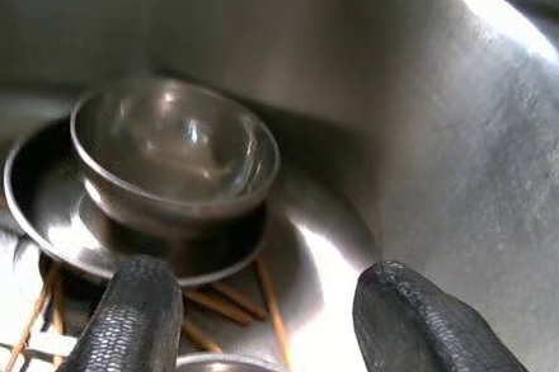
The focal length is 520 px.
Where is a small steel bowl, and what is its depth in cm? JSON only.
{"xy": [178, 161], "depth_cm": 40.1}
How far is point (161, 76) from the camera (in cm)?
39.5
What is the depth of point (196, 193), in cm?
39.2
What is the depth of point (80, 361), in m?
0.064
